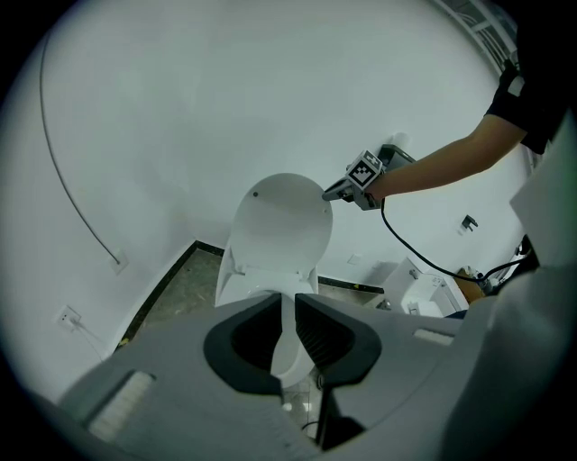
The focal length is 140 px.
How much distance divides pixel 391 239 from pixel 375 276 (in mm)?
424

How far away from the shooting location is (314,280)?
591mm

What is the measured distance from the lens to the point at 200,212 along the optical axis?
0.887 meters

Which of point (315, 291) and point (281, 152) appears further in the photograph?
point (281, 152)

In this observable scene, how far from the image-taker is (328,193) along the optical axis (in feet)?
1.380

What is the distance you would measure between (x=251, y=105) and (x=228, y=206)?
1.982 ft

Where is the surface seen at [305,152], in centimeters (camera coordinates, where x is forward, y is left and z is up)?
(64.6, -8.7, 39.2)

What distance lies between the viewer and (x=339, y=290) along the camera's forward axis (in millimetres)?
1129

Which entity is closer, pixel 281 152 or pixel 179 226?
pixel 281 152

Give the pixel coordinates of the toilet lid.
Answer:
(281, 221)

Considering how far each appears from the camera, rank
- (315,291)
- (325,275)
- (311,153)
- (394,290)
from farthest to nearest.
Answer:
(325,275), (394,290), (311,153), (315,291)

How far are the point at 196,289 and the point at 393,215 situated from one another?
1432 mm

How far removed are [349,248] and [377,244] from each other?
221 millimetres

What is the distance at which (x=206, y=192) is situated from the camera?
31.47 inches

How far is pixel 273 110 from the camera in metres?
0.543

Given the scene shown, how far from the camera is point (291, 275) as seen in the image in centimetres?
57.6

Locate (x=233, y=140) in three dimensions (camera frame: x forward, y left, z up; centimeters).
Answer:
(63.2, 29.3, 47.4)

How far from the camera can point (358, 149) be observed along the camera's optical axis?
607 millimetres
